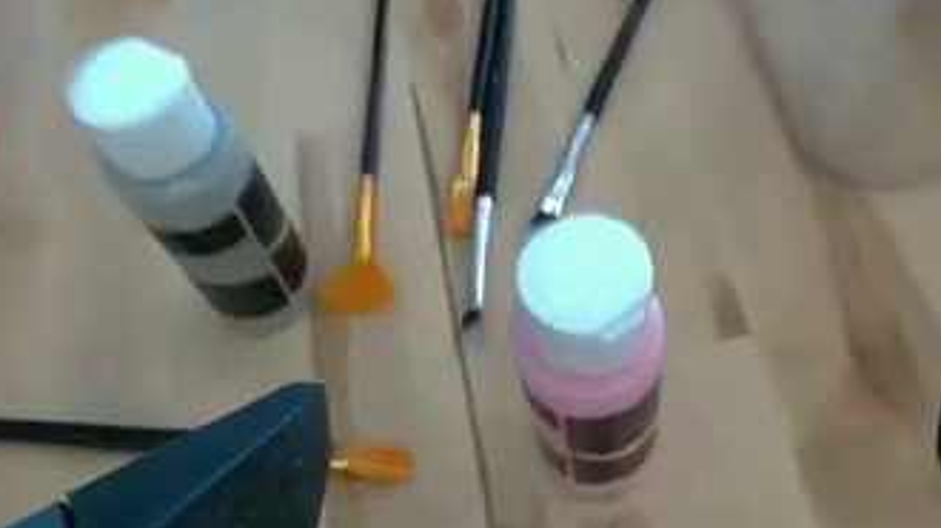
### Under 6in from my fingertips to the pink bottle at (588,346)? Write 1 for yes and 0 for no.
1

